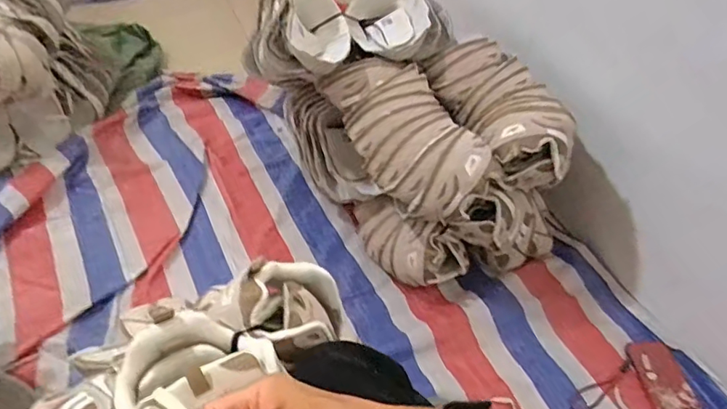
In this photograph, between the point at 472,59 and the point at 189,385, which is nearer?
the point at 189,385

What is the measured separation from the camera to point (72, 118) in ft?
4.028

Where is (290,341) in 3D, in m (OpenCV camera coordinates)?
(-0.069, 0.130, 0.484)

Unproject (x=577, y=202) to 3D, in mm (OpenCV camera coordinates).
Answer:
(415, -3, 1016)

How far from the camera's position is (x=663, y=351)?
34.55 inches

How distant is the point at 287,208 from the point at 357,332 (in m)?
0.350

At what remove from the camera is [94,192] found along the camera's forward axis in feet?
3.619

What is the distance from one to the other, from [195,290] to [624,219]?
80.2 cm

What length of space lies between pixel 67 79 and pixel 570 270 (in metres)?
1.199

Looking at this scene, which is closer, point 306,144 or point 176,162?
point 306,144

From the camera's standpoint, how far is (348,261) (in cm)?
101.8

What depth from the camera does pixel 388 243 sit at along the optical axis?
949 mm

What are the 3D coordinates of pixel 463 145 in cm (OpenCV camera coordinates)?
(15.3, -8.8, 80.3)

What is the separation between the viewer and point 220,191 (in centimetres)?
115.8

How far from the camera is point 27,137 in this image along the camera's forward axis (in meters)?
1.221

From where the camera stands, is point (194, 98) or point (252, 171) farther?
point (194, 98)

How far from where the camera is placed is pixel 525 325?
923mm

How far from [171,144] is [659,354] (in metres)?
1.115

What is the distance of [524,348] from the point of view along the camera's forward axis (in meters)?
0.896

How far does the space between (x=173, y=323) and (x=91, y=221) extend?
30.41 inches

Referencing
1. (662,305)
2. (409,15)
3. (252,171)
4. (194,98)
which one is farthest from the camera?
(194,98)

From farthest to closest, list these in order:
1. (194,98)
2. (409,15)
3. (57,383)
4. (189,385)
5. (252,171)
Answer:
(194,98) > (252,171) > (409,15) > (57,383) > (189,385)

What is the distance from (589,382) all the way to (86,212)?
1011 mm
